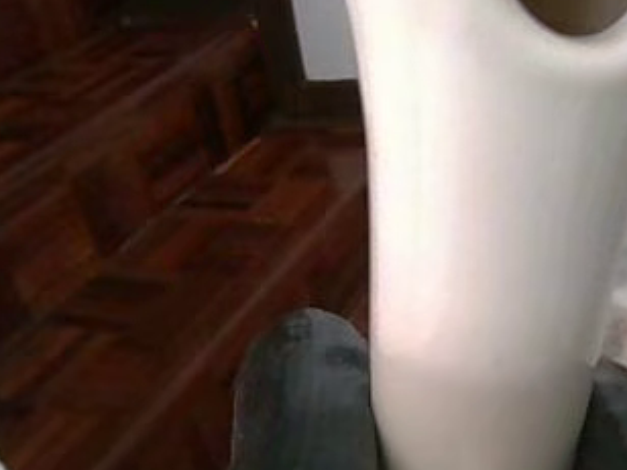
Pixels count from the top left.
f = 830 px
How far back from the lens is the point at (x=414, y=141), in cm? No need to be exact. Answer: Roughly 6 cm
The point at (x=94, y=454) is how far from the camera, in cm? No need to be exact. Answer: Roughly 75 cm
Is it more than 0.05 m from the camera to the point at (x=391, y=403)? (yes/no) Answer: Yes
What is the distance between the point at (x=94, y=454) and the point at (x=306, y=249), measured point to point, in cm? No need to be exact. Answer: Roughly 35 cm
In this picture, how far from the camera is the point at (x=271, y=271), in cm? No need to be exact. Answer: Roughly 95 cm
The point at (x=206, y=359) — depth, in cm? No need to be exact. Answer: Roughly 84 cm
